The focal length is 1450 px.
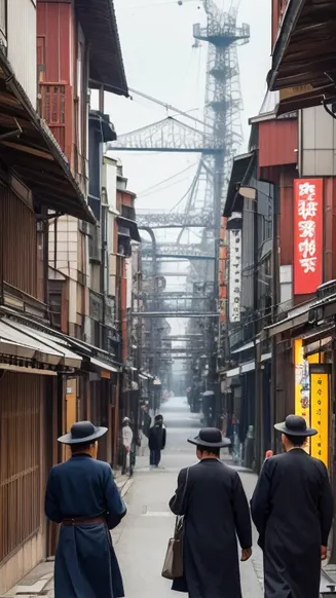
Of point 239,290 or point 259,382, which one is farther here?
point 239,290

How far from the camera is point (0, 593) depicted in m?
17.9

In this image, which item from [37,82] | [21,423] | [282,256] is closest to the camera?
[21,423]

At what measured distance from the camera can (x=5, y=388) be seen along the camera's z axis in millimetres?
19051

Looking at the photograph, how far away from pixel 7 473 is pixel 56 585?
6615 mm

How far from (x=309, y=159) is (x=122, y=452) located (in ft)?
70.6

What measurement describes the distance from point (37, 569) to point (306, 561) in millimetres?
9703

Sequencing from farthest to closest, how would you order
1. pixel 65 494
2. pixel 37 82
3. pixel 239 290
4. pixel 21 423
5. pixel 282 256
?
1. pixel 239 290
2. pixel 282 256
3. pixel 37 82
4. pixel 21 423
5. pixel 65 494

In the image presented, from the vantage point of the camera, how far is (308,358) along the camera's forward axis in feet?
85.6

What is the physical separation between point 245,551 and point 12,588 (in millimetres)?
6723

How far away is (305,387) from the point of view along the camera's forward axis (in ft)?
89.4

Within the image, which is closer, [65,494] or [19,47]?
[65,494]

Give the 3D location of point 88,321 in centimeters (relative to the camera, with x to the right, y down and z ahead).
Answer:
(-241, 67, 4414)

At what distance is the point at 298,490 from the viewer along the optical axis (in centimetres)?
1313

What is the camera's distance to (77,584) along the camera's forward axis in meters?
12.6

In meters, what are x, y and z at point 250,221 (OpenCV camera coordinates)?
(3.23, -3.05, 56.93)

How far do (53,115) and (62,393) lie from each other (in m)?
6.98

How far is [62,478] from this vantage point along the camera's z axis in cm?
1287

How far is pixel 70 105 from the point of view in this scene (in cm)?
2996

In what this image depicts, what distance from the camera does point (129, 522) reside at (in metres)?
31.1

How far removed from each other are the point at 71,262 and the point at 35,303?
1383 cm

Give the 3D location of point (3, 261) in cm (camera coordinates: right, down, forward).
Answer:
(-232, -53, 2048)
